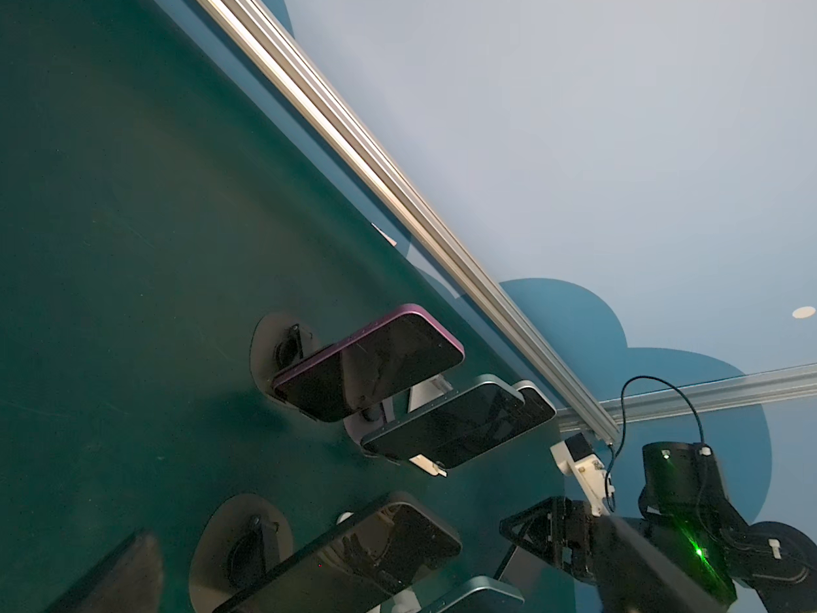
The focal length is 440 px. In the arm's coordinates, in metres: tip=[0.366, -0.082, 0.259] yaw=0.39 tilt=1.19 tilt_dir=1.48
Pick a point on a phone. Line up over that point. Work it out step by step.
Phone: at (404, 348)
Spot straight below the gripper: (18, 556)
Error right in the picture ≈ 0.155 m
Error up in the picture ≈ 0.117 m
Picture right, in the arm's axes = (cos(yaw), sin(yaw)) = (cos(0.39), sin(0.39)) = (0.925, 0.380)
Picture up, in the arm's axes = (-sin(yaw), cos(yaw)) = (-0.380, 0.925)
Move = error right * picture right + error up * picture up = 0.155 * (0.925, 0.380) + 0.117 * (-0.380, 0.925) = (0.099, 0.167) m
New position = tip + move = (0.366, -0.082) + (0.099, 0.167) = (0.465, 0.085) m
Distance to move = sqrt(0.099^2 + 0.167^2) = 0.194 m
Lined up already (within 0.02 m)? 0.194 >= 0.02, so no
